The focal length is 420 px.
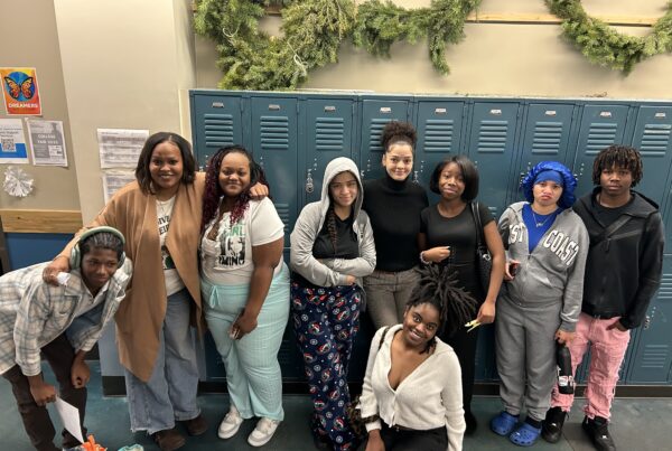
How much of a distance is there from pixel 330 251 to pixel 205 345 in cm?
116

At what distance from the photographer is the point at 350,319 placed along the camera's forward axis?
223cm

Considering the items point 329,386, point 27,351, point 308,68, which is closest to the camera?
point 27,351

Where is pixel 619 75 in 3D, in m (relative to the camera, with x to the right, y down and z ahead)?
(1.96, -1.04, 2.90)

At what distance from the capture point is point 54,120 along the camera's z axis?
2.74 m

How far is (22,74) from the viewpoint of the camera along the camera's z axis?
105 inches

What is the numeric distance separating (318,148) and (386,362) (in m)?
1.24

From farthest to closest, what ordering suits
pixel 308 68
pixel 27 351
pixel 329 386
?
pixel 308 68 > pixel 329 386 > pixel 27 351

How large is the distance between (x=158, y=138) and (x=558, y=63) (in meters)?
2.64

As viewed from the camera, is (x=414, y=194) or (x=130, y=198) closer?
(x=130, y=198)

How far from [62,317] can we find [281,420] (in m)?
1.27

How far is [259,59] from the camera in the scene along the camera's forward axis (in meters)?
2.59

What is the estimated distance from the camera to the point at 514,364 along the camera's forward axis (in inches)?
95.8

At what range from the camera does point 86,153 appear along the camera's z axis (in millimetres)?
2379

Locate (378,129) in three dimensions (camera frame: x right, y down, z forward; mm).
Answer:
(241, -553, 2412)

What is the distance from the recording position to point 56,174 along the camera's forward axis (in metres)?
2.82

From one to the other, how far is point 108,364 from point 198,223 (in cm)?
138

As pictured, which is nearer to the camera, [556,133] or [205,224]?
[205,224]

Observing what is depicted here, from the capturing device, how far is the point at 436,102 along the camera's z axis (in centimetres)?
239

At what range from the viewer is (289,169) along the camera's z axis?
246 centimetres

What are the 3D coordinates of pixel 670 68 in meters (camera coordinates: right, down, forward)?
(2.29, -1.08, 2.88)

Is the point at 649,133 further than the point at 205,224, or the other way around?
the point at 649,133

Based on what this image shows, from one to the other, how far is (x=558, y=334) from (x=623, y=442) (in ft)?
2.72
